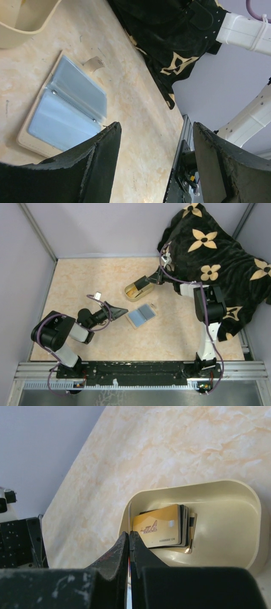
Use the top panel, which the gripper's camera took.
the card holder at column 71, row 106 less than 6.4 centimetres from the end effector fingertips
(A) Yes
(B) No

B

